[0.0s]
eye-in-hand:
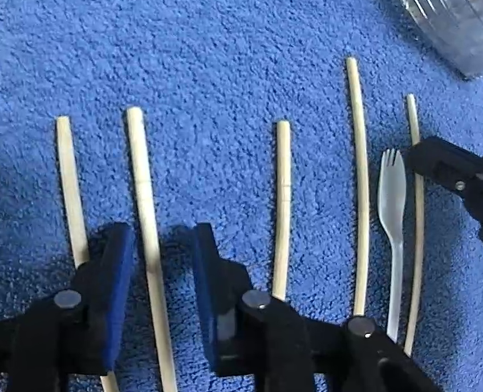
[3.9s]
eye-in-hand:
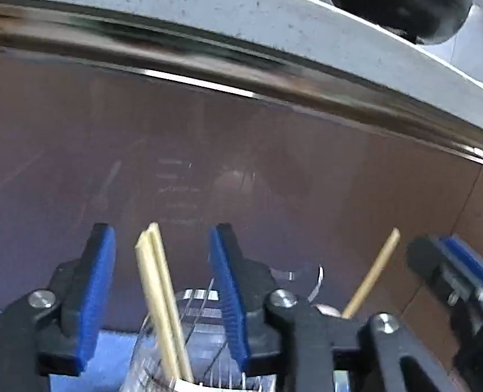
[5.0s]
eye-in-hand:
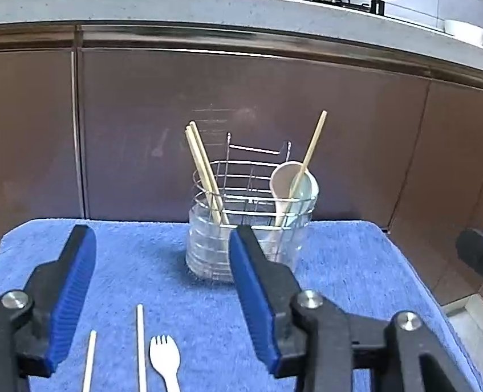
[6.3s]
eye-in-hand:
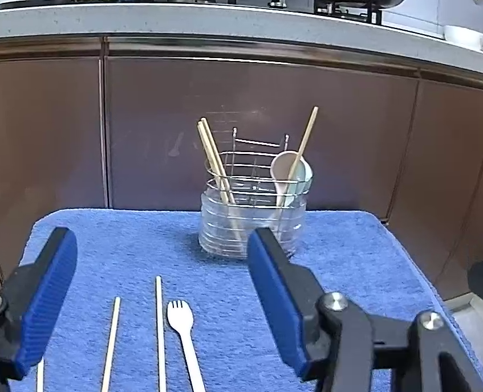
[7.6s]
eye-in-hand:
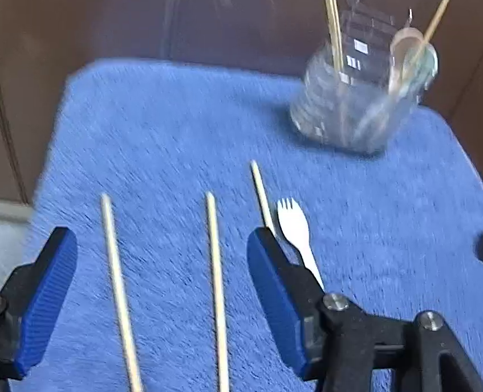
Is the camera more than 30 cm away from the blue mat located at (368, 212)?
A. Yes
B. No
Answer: A. Yes
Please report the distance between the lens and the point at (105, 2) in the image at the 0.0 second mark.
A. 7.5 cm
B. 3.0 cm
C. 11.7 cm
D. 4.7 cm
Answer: C. 11.7 cm
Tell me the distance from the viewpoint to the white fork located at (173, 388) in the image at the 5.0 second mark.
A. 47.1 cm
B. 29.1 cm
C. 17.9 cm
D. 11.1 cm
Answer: B. 29.1 cm
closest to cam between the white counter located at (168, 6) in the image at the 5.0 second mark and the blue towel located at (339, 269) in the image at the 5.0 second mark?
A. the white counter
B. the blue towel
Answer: A. the white counter
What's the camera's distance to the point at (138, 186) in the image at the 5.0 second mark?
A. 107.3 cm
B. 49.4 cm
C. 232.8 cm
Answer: B. 49.4 cm
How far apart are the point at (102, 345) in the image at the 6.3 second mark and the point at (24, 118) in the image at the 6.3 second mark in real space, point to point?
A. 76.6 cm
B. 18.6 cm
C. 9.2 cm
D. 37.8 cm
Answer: D. 37.8 cm
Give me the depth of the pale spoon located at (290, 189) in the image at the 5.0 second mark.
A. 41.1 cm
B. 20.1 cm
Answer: A. 41.1 cm
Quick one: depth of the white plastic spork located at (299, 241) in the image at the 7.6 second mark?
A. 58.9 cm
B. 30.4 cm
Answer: B. 30.4 cm
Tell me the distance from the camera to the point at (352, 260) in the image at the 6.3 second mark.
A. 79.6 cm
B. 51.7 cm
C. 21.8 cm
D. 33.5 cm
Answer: B. 51.7 cm
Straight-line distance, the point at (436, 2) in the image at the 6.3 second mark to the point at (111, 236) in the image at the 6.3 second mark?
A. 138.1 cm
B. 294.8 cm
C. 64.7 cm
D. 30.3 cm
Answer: A. 138.1 cm
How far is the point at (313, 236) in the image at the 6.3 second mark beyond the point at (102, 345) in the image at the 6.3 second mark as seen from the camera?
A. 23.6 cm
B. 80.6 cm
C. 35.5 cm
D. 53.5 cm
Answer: A. 23.6 cm
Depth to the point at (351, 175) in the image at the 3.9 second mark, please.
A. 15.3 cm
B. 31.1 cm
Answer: B. 31.1 cm
